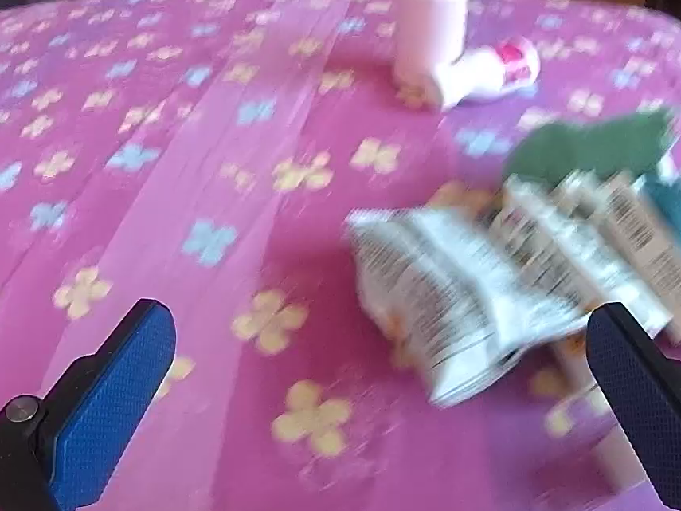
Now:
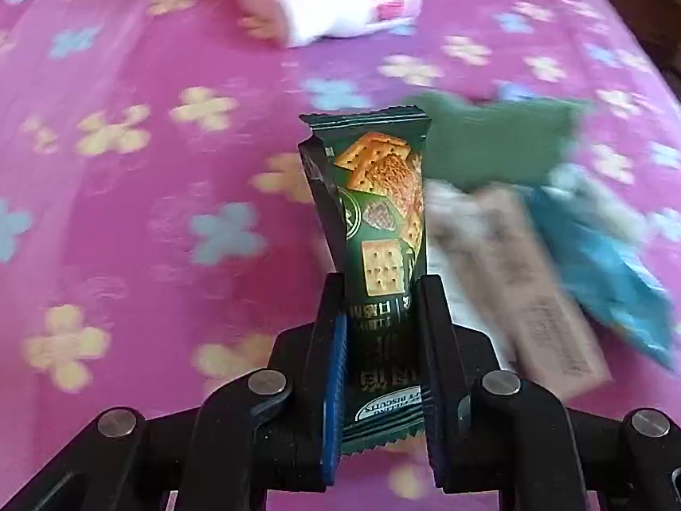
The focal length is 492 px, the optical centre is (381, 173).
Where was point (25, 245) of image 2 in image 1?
[231, 252]
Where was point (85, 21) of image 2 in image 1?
[263, 96]
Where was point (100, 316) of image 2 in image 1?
[299, 298]
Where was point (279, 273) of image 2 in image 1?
hidden
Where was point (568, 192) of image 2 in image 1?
[674, 185]
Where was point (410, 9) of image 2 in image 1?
[536, 73]
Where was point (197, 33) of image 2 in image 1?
[360, 103]
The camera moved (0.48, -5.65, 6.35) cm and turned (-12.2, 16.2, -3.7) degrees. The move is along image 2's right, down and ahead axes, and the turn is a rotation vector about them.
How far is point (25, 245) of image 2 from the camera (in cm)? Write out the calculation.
Match in image 1: (231, 252)
Lens distortion: too large to triangulate
Depth: about 20.0 cm
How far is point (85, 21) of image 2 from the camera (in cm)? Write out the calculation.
Match in image 1: (263, 96)
Lens distortion: too large to triangulate
Depth: about 32.0 cm
